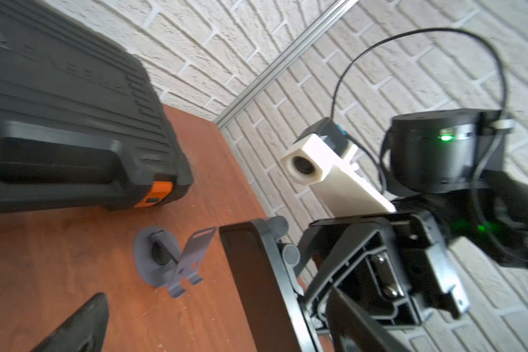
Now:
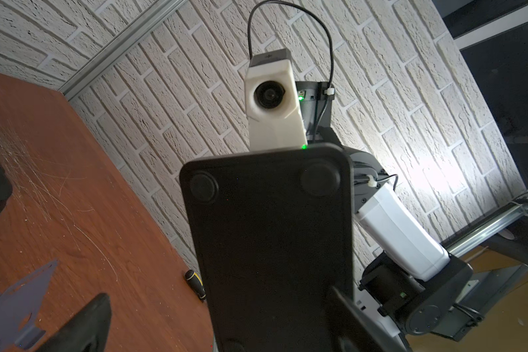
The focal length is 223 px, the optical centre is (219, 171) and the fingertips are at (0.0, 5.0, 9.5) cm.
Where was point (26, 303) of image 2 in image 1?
[199, 250]
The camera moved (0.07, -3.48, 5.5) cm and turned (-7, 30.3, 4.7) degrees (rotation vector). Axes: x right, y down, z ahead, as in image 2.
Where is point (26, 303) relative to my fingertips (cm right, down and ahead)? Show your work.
Match in image 1: (199, 250)
Lens distortion: small
With the camera's turn undone = (199, 250) rotated by (7, -30.3, -4.7) degrees = (72, 240)
Parallax in y = 240 - 303 = -63 px
Pixels from centre = 240 - 171 = 69 px
Depth = (focal length * move down - pixels from centre * move ahead) / parallax = (223 * (-3.48) - 69 * 5.5) / (-63) = (-776.04 - 379.5) / (-63) = -1155.54 / (-63) = 18.3 cm
Right of the camera: about -15.9 cm
Down from the camera: about 10.1 cm
From the fingertips = (right, down, depth) - fingertips = (-15.9, 10.1, 18.3) - (0.0, 5.0, 9.5) = (-15.9, 5.1, 8.8) cm
Between the fingers? no
